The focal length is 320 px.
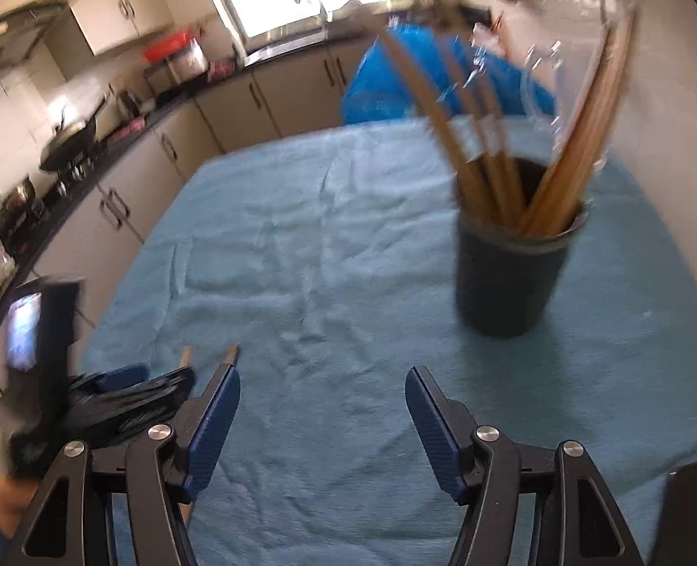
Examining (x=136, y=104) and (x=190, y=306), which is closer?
(x=190, y=306)

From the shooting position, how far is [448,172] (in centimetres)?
33.7

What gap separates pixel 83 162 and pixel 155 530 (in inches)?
57.62

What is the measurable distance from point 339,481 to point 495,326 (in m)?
0.145

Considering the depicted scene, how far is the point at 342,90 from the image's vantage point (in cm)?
122.3

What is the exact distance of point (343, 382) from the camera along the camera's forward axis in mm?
214

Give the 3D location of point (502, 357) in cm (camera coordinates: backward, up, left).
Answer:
(-19.7, -5.1, -10.9)

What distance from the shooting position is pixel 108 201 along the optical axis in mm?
852

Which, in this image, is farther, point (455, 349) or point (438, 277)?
point (438, 277)

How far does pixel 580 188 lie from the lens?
5.28 inches

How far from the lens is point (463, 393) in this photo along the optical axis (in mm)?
189

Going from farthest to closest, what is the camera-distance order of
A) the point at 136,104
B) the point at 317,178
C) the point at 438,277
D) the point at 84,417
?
1. the point at 136,104
2. the point at 317,178
3. the point at 438,277
4. the point at 84,417

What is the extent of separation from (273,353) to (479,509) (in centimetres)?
21.2

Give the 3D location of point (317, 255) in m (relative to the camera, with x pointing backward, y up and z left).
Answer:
(-0.300, 0.026, 0.030)

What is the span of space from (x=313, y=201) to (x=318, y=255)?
9.1 cm

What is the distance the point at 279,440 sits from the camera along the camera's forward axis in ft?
0.638

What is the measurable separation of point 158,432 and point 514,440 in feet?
0.626

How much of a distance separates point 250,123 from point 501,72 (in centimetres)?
130.1

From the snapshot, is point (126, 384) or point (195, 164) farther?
point (195, 164)

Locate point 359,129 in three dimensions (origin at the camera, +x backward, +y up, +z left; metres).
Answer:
(-0.459, 0.245, -0.021)

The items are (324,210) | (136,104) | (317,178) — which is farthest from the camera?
(136,104)

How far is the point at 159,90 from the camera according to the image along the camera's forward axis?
3.888 ft

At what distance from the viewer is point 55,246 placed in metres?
0.650
